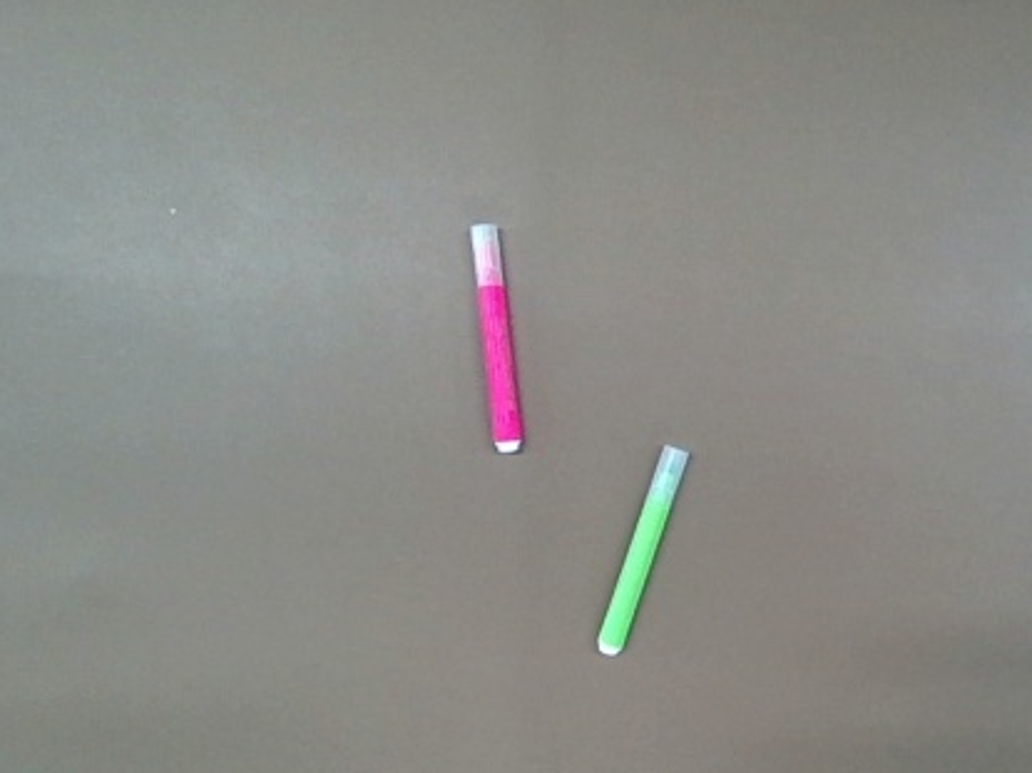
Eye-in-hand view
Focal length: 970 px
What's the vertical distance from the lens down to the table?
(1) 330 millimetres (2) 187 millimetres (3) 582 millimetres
3
